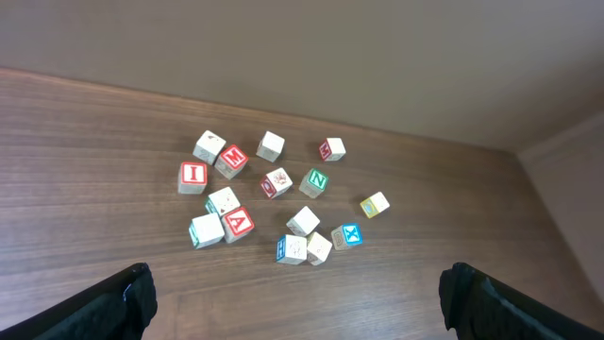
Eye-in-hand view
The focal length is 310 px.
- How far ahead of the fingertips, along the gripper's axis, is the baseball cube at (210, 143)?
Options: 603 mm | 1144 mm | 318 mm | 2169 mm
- 318 mm
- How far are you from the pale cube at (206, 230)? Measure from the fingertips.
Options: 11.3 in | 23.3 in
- 11.3 in
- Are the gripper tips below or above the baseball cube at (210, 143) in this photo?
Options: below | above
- below
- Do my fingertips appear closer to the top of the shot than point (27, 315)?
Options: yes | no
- yes
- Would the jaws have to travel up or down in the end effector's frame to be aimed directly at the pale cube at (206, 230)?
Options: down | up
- down
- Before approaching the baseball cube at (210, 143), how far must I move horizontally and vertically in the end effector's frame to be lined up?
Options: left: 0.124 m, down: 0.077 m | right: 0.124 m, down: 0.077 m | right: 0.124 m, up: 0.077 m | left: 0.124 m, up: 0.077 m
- left: 0.124 m, down: 0.077 m
